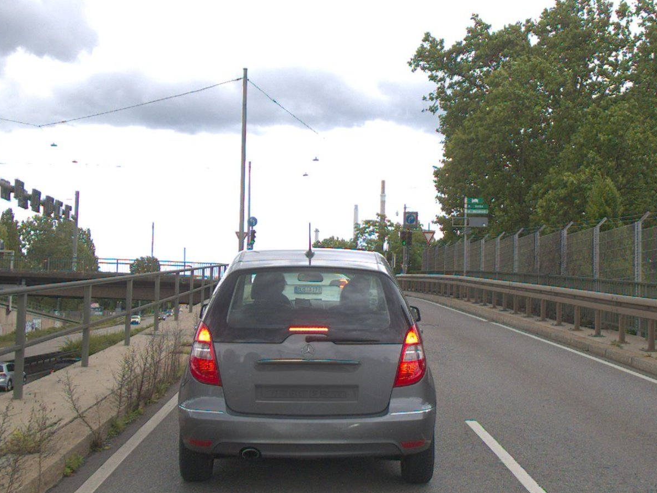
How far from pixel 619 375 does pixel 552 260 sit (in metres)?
11.5

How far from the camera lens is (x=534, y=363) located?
13313 millimetres

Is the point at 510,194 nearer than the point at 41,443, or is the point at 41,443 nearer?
the point at 41,443

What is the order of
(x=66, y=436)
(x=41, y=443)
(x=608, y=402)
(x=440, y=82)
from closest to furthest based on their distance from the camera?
1. (x=41, y=443)
2. (x=66, y=436)
3. (x=608, y=402)
4. (x=440, y=82)

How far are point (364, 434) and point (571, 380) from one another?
663 centimetres

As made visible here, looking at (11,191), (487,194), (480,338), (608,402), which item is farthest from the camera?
(11,191)

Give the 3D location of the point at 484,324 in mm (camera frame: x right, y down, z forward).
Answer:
(3689, 1756, 20899)

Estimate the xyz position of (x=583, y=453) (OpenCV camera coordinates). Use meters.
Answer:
(2.09, 1.61, 7.24)

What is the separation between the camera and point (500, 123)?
113 feet

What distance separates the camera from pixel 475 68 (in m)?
39.8

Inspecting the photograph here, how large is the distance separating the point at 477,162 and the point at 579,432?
2936 centimetres

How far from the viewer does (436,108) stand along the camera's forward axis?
145 feet

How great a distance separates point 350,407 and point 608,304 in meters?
11.5

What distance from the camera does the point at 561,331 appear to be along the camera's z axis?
17.7 m

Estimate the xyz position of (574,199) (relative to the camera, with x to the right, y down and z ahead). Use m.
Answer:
(9.11, -1.66, 32.76)

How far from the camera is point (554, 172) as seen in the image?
3289cm

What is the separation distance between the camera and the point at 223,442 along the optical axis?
566cm

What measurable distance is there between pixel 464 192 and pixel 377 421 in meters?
35.6

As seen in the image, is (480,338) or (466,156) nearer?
(480,338)

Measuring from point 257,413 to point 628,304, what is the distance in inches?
440

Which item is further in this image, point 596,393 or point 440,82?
point 440,82

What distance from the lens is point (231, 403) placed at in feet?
18.6

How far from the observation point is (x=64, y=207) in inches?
2840
